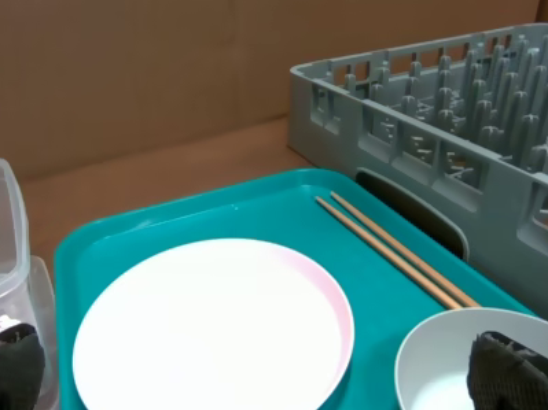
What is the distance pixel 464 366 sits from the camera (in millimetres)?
281

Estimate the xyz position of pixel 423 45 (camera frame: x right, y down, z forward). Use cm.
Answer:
(21.7, -23.3, 64.9)

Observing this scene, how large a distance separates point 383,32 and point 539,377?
0.73 m

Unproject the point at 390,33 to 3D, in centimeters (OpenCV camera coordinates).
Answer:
(19.1, -28.2, 73.0)

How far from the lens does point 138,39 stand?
54.7 centimetres

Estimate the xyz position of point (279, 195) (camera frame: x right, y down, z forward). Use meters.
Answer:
(0.005, -0.011, 0.485)

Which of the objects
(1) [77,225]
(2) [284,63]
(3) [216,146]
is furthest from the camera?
(2) [284,63]

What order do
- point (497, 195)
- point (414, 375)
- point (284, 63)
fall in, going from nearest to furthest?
point (414, 375) < point (497, 195) < point (284, 63)

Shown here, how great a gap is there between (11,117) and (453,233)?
0.51 metres

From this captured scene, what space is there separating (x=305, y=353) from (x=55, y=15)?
18.08 inches

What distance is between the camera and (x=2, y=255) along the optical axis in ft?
1.26

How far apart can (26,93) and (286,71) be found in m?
0.36

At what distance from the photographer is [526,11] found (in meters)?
0.86

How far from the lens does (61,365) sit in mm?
290

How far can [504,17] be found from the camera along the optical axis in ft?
2.75

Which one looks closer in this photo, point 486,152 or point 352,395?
point 352,395

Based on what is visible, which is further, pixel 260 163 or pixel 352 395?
pixel 260 163

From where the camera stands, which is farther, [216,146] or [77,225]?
[216,146]

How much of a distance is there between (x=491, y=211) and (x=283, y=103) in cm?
41.7

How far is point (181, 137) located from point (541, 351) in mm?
507

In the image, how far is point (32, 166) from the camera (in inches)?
22.04

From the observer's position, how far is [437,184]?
38.5cm

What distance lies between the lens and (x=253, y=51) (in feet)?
2.06
